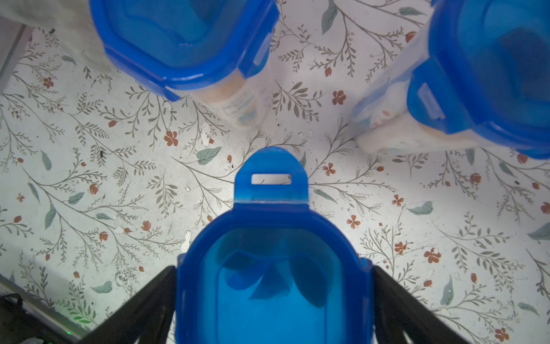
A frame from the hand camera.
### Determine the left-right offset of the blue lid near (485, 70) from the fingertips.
3.4 inches right, roughly.

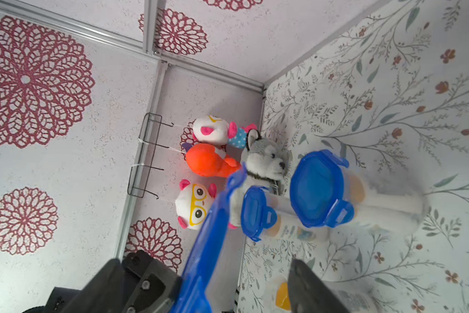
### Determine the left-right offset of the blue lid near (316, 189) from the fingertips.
5.2 inches right, roughly.

